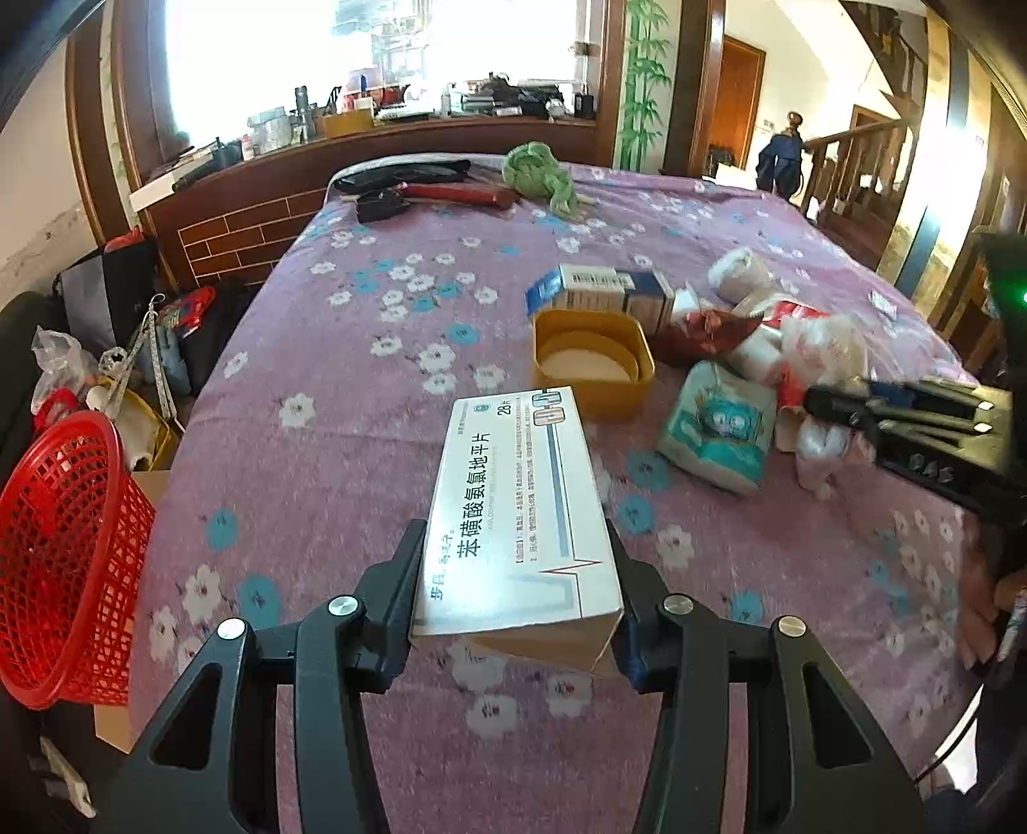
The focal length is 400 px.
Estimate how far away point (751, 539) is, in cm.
15.9
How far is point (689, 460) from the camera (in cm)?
17.5
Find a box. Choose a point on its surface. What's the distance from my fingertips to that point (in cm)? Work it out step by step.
Where the fingertips would meet: pixel (510, 529), depth ≈ 13.1 cm
Box: pixel (518, 571), depth ≈ 8.9 cm
Forward = object depth − fingertip depth = 8.9 − 13.1 = -4.2 cm
Right of the fingertips ≈ 0.2 cm
Down from the fingertips ≈ -0.1 cm
Total distance = √(forward² + right² + down²) = √((-4.2)² + 0.2² + (-0.1)²) = 4.2 cm
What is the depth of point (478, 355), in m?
0.240
